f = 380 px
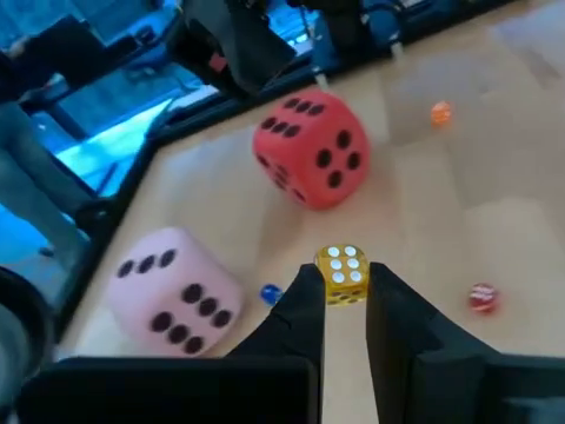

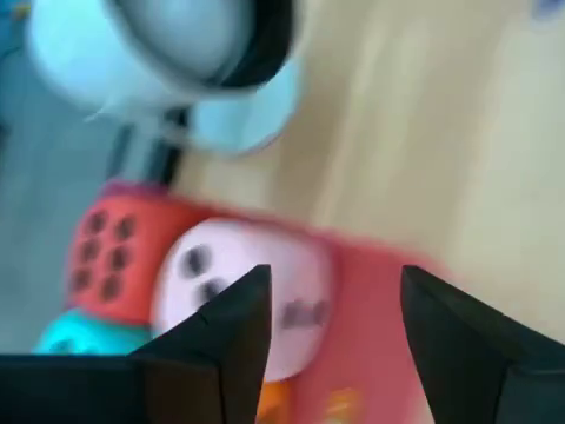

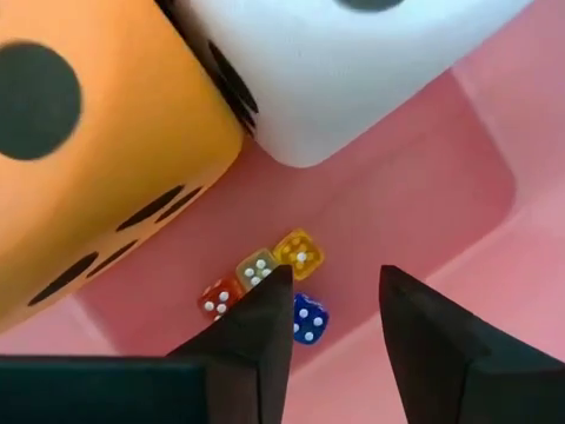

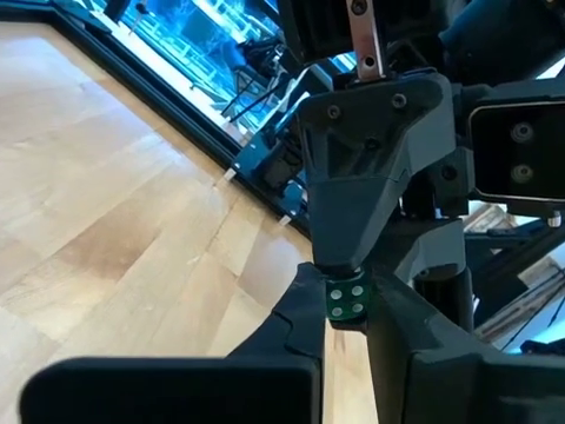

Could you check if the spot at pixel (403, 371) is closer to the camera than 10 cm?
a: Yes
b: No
a
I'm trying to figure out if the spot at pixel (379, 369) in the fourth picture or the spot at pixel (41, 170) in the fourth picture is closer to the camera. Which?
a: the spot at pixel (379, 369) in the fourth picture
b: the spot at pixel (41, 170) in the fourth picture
a
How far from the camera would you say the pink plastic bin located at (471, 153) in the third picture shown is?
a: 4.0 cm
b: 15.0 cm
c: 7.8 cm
b
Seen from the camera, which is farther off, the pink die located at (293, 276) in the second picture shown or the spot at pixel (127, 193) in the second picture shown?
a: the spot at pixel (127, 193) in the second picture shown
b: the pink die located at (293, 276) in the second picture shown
a
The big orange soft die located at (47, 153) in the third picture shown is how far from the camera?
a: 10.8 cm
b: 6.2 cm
b
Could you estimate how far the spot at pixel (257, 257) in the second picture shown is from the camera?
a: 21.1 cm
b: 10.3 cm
a
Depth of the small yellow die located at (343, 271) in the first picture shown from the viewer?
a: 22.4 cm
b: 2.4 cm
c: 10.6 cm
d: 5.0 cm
c
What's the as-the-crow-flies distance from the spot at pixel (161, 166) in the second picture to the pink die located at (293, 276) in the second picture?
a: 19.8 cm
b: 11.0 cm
a
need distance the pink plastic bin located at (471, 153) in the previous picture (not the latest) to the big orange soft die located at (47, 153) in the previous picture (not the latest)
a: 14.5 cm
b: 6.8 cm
a
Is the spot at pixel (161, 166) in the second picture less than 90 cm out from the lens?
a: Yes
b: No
a
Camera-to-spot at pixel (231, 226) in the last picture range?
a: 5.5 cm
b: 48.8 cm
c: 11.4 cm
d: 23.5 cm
b
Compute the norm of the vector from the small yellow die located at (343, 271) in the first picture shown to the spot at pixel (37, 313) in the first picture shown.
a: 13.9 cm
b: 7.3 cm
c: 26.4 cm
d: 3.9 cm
c
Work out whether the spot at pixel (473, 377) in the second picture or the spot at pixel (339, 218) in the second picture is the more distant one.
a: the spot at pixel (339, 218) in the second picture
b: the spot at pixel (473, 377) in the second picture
a
